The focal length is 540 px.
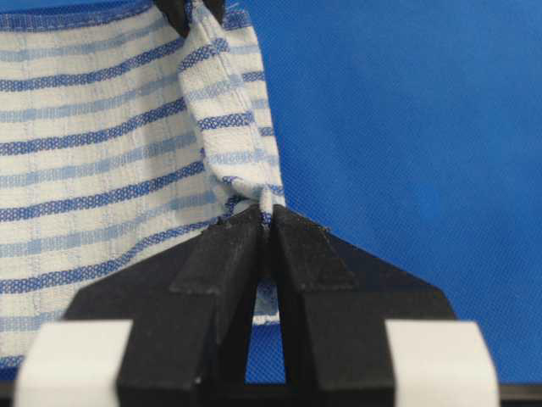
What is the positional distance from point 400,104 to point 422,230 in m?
0.059

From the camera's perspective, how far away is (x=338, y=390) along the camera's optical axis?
0.067 meters

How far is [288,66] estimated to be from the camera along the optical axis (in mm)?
246

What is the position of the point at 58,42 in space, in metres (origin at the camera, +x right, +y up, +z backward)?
(-0.087, 0.068, -0.231)

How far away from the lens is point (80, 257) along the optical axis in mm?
199

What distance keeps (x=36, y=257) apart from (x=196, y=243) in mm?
106

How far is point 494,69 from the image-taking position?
0.831ft

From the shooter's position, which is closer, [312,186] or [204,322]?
[204,322]

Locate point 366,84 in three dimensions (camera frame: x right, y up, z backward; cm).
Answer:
(4.8, 5.3, -24.6)

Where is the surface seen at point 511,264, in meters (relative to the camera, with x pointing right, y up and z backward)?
(0.103, -0.027, -0.220)

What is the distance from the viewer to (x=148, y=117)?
21.8cm

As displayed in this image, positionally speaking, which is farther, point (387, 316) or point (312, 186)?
point (312, 186)

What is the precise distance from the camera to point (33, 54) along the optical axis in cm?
22.8

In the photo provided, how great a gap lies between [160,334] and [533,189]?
0.207 meters

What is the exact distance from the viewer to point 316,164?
9.05 inches

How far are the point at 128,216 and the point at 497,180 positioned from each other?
0.514 ft

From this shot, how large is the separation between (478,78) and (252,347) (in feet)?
0.529

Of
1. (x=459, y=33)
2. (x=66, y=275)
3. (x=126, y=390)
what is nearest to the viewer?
(x=126, y=390)

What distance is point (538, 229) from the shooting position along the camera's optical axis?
0.743 ft

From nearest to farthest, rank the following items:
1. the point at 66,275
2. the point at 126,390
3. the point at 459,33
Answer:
the point at 126,390
the point at 66,275
the point at 459,33

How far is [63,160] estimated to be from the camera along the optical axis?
212mm

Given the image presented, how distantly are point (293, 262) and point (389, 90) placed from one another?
0.537 ft

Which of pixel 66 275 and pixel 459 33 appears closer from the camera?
pixel 66 275
